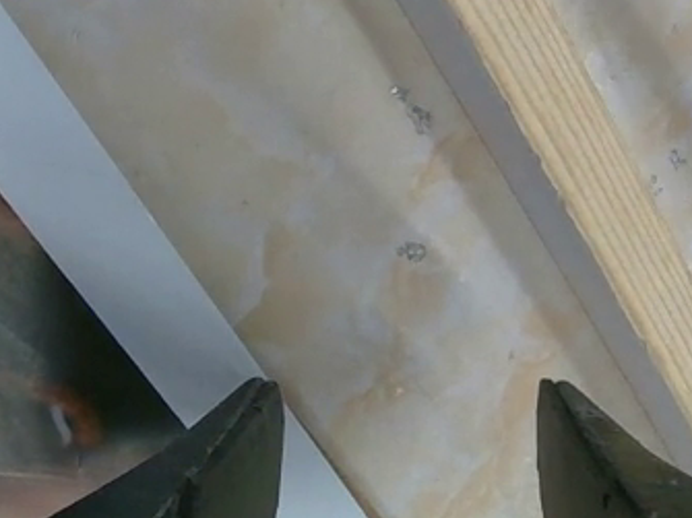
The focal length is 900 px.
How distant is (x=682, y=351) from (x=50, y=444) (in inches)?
4.91

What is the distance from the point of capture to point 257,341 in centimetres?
16.0

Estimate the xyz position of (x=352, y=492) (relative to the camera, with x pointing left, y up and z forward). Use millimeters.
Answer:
(-1, -46, 174)

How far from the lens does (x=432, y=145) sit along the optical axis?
0.16 meters

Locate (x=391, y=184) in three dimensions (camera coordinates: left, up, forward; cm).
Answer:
(-0.8, 1.3, 15.9)

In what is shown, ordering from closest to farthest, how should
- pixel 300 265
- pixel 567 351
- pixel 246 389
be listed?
pixel 246 389, pixel 300 265, pixel 567 351

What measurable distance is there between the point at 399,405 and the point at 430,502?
0.02 meters

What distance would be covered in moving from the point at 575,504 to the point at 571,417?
1.4 cm

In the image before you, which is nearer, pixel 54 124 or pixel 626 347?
pixel 54 124

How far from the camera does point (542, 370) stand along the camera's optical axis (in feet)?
0.59

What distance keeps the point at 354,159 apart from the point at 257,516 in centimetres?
6.4

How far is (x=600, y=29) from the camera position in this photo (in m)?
0.16

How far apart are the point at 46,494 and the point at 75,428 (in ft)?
0.04

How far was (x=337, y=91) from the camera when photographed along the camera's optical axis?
0.497 feet

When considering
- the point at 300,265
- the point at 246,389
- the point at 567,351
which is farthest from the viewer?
the point at 567,351

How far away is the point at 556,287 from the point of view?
0.17 metres

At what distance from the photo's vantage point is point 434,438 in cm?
17.7

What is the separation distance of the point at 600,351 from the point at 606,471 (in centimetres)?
9.0

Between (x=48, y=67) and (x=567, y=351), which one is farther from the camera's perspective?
(x=567, y=351)

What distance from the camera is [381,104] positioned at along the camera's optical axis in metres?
0.15

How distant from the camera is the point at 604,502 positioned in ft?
0.30

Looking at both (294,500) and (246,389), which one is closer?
(246,389)

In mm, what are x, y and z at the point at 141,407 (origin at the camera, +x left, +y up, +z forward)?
(34, -25, 154)
